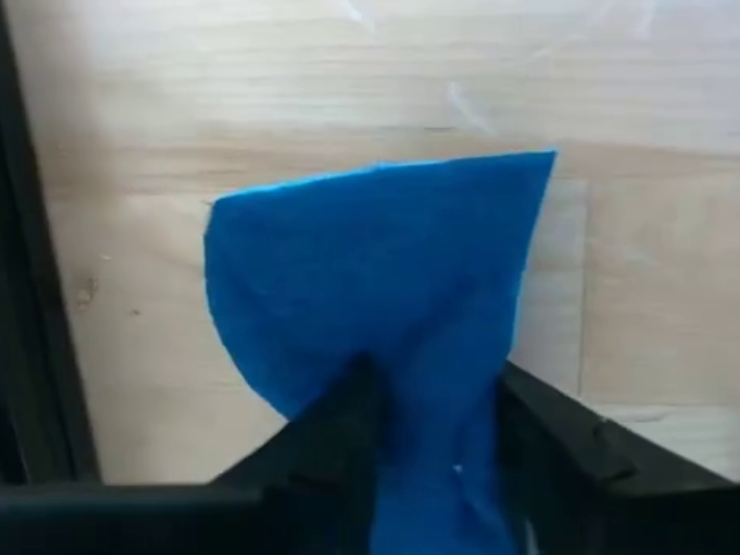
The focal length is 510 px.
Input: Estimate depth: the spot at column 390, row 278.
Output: 94 mm
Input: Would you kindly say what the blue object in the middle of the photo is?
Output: It looks like a flat, flexible piece of blue material, perhaps a cloth, with one curved edge and a pointed corner.
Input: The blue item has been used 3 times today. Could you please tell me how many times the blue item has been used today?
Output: 3 times
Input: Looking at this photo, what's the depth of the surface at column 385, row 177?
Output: 93 mm
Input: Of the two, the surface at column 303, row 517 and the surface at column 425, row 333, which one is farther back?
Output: The surface at column 425, row 333
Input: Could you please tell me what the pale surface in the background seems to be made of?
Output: Light-coloured wood
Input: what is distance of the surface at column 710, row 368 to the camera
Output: 110 mm
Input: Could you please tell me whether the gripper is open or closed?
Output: The gripper's dark fingers appear to be partly open, with a gap between their tips.
